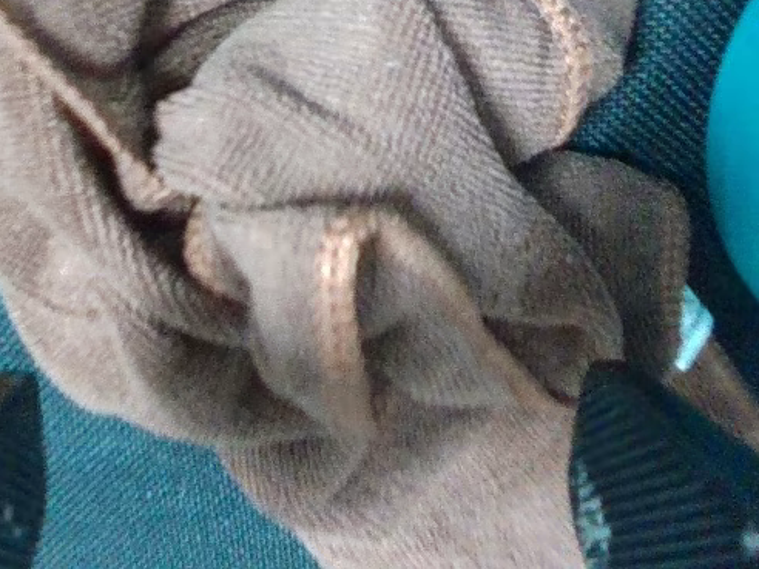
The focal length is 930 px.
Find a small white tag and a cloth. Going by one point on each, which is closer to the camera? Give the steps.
Small white tag: pixel (694, 330), depth ≈ 18.1 cm
Cloth: pixel (310, 184), depth ≈ 12.9 cm
Depths: 12.9 < 18.1
Answer: cloth
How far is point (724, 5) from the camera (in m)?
0.170
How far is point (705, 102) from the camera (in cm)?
17.6
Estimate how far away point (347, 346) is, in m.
0.129
